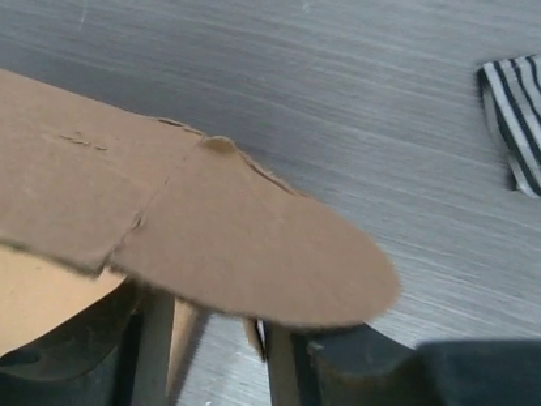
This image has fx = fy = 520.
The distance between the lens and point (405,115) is 34.6 cm.
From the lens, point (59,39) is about 37.2 cm away.
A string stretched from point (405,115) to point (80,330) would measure 29.8 cm.
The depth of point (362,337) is 8.4 cm.
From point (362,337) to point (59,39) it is 36.7 cm.
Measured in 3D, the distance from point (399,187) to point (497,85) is 8.6 cm.
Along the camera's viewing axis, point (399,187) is 34.6 cm out.
